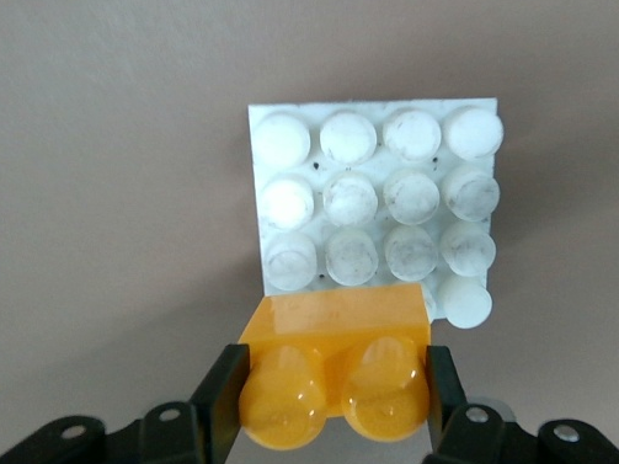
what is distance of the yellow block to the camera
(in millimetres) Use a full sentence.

Along the camera's viewing axis, the yellow block is 148 mm out.

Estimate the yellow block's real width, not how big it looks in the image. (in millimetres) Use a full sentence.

A gripper closing on the yellow block needs an opening of about 52 mm.

